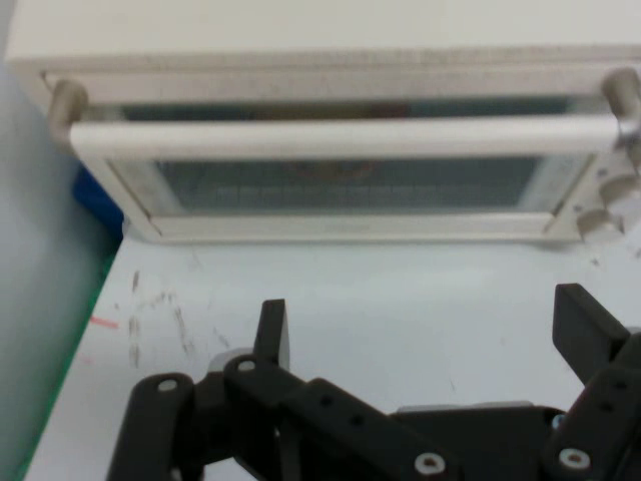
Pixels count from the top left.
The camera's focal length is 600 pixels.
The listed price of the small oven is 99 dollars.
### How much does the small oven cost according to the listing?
99 dollars

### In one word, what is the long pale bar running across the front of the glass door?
Handle

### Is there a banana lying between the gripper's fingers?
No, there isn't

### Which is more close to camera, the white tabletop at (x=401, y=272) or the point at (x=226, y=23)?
The point at (x=226, y=23)

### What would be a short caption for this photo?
Gripper facing a white toaster oven

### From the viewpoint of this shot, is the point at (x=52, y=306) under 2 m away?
Yes

